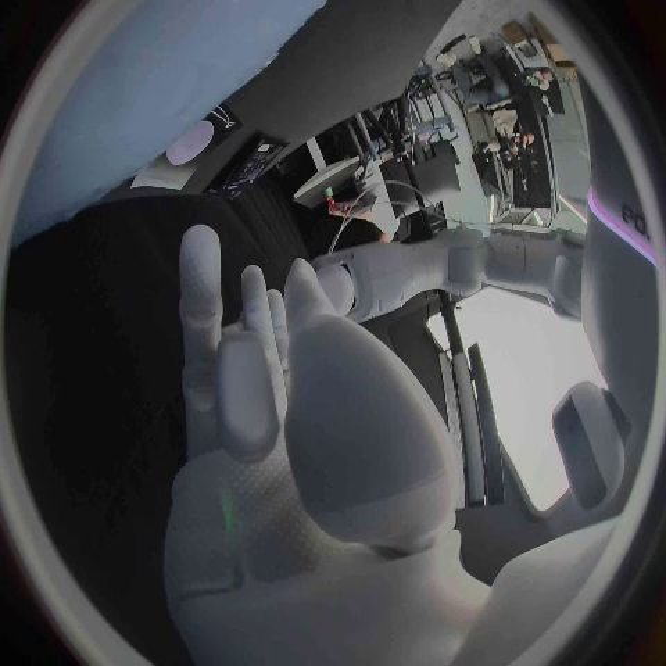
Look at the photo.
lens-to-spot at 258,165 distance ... 40.6cm.
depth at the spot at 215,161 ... 29.8cm.
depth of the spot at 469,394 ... 43.5cm.
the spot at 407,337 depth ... 228.8cm.
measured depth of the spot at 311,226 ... 251.2cm.
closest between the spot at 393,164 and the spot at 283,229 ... The spot at 393,164.
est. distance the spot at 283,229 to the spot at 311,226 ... 56.7cm.
